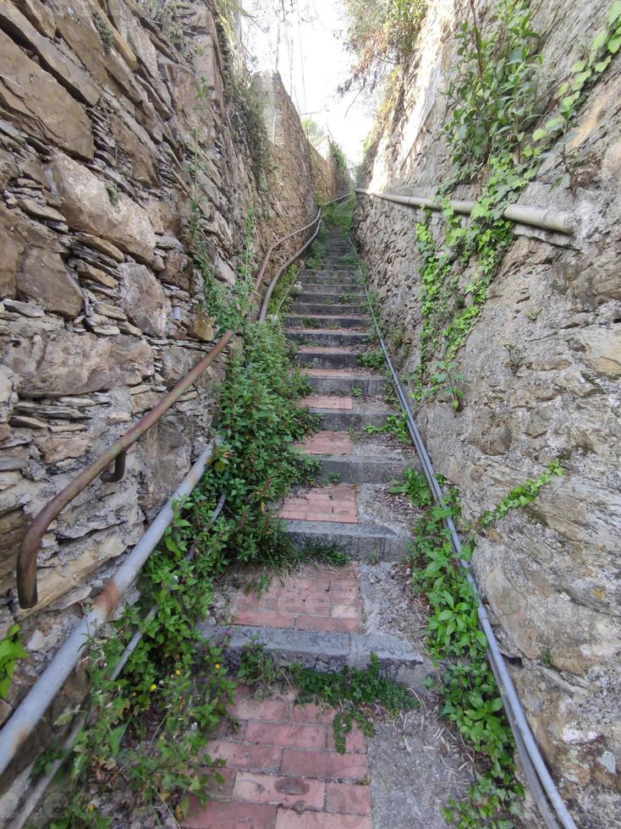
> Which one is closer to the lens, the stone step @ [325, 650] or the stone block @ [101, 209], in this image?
The stone block.
